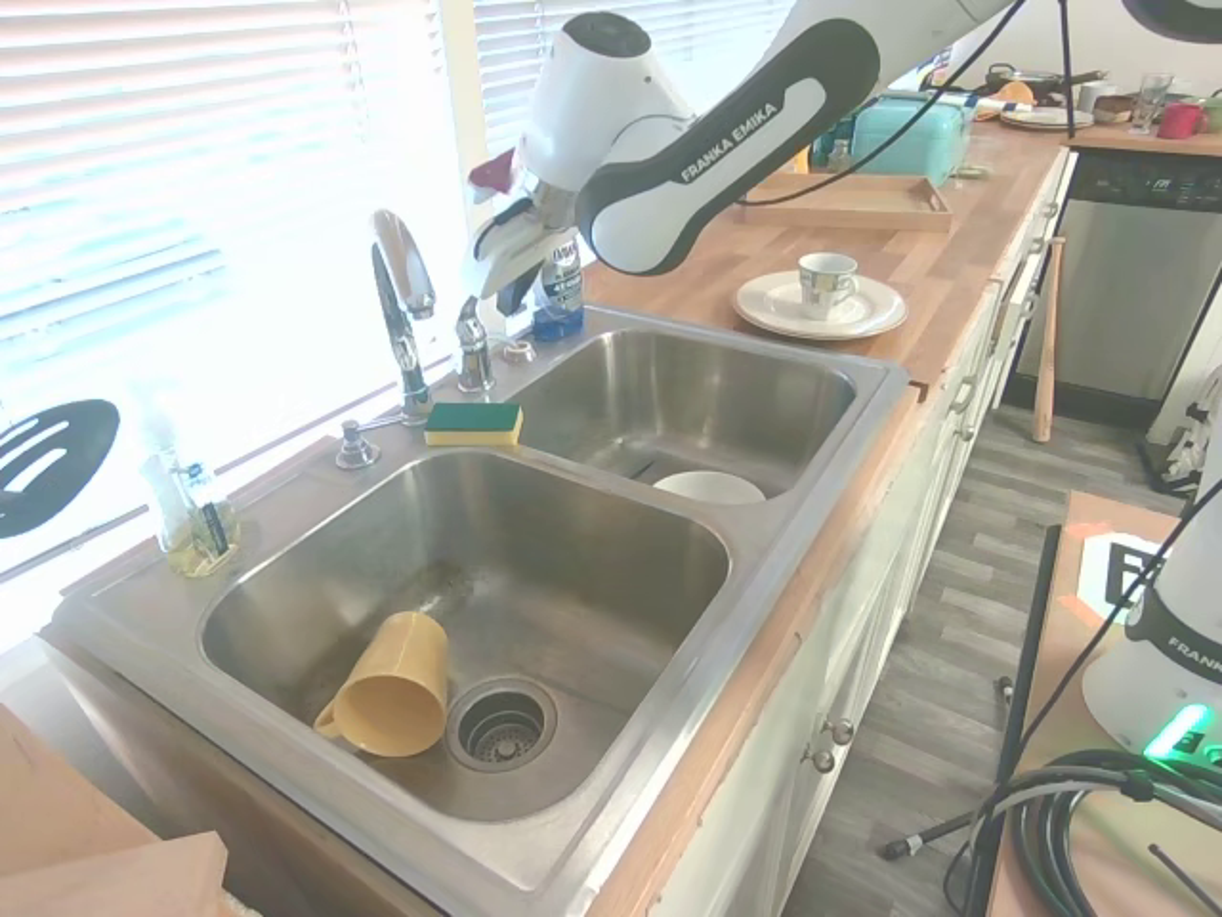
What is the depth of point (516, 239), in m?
0.702
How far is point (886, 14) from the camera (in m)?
0.482
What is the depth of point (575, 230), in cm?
81.3
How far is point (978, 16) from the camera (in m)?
0.494
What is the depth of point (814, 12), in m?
0.493
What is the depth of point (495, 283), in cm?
73.5
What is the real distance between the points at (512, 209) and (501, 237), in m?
0.028
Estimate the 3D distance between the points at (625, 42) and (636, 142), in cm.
7.4
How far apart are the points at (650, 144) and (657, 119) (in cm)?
3.9
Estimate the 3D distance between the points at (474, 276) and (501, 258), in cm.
3.4
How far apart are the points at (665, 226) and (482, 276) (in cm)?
21.0
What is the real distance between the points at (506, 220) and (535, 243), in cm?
6.9
